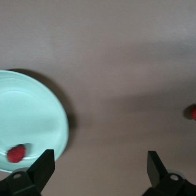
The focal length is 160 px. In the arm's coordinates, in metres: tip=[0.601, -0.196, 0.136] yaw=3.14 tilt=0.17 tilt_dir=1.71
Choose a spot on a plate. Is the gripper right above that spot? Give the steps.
Plate: pixel (3, 102)
Spot straight below the gripper: (103, 114)
Gap right in the picture: about -0.182 m
Gap up in the picture: about 0.029 m
Picture right, in the arm's axes = (cos(yaw), sin(yaw)) = (cos(3.14), sin(3.14)) = (-1.000, 0.002)
Picture up, in the arm's axes = (-sin(yaw), cos(yaw)) = (-0.002, -1.000)
Move = gap right * picture right + gap up * picture up = -0.182 * (-1.000, 0.002) + 0.029 * (-0.002, -1.000) = (0.182, -0.029) m
Target = tip + move = (0.601, -0.196) + (0.182, -0.029) = (0.783, -0.225) m
Distance to move = sqrt(0.182^2 + (-0.029)^2) = 0.184 m
Lined up (within 0.02 m)? 0.184 >= 0.02, so no
